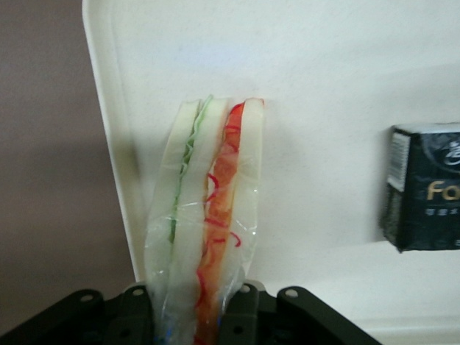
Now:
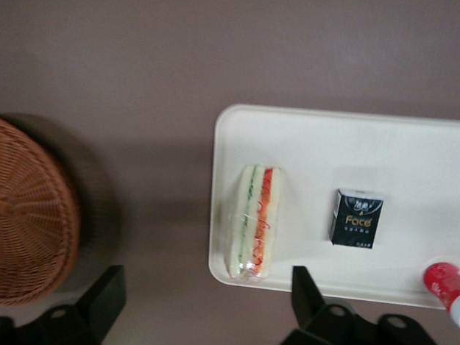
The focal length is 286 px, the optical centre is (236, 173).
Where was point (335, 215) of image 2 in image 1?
[395, 187]
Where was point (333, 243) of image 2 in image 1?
[401, 248]
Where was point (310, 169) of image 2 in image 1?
[326, 91]
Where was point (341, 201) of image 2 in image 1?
[413, 150]
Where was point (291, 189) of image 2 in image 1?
[289, 144]
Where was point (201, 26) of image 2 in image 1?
out of view
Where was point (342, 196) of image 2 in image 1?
[414, 138]
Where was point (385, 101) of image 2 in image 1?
out of view
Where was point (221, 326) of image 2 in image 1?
out of view
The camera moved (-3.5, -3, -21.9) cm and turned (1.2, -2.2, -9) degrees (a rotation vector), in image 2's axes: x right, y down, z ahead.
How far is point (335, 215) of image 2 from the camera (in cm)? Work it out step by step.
Match in image 1: (395, 187)
Lens distortion: small
Corrected for the turn = (395, 187) rotated by (-1.2, 2.2, 9) degrees = (405, 220)
Disparity in x = 405 − 335 = 70 px
Pixels from centre = 405 − 236 = 169 px
Depth = (focal length × move right − pixels from centre × move ahead) ÷ disparity = (286 × (-3.5) − 169 × (-21.9)) ÷ 70 = (-1001 − (-3701.1)) ÷ 70 = 2700.1 ÷ 70 = 38.6 cm
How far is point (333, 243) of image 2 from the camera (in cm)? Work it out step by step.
Match in image 1: (401, 248)
Lens distortion: small
Corrected for the turn = (401, 248) rotated by (-1.2, 2.2, 9) degrees = (402, 283)
Disparity in x = 402 − 333 = 69 px
Pixels from centre = 402 − 236 = 166 px
Depth = (focal length × move right − pixels from centre × move ahead) ÷ disparity = (286 × (-3.5) − 166 × (-21.9)) ÷ 69 = (-1001 − (-3635.4)) ÷ 69 = 2634.4 ÷ 69 = 38.2 cm
